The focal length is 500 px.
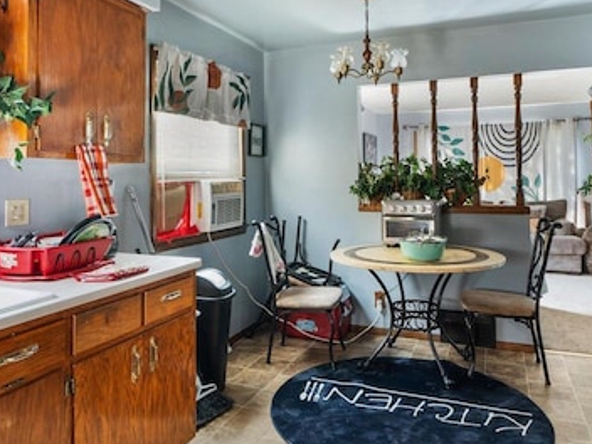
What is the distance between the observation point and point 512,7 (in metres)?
3.37

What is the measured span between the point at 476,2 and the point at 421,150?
225 inches

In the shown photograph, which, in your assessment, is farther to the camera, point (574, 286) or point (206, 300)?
point (574, 286)

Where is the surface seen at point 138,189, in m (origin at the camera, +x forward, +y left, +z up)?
(2.96, 0.94, 0.20)

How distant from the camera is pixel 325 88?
14.0ft

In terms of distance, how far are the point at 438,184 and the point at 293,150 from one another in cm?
129

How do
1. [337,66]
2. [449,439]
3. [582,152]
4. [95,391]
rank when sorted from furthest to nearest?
[582,152] > [337,66] > [449,439] > [95,391]

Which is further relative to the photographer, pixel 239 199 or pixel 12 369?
pixel 239 199

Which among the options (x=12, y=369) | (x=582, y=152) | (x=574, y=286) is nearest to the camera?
(x=12, y=369)

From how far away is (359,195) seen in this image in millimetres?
4113

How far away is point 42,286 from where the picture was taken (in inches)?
69.8

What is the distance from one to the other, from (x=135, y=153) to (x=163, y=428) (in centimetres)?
124

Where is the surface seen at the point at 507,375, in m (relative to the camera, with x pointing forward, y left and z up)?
(3.44, -1.35, -0.97)

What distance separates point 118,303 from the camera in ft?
6.13

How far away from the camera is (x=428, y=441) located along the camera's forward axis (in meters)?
2.61

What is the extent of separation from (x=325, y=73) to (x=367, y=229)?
139 centimetres

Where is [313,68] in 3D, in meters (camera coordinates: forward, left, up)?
(4.31, -0.15, 1.36)

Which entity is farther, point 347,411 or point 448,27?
point 448,27

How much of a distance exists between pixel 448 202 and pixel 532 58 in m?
1.24

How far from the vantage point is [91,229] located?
2129 millimetres

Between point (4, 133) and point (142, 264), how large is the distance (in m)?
0.77

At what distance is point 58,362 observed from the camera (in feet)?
5.34

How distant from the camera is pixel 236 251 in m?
4.01
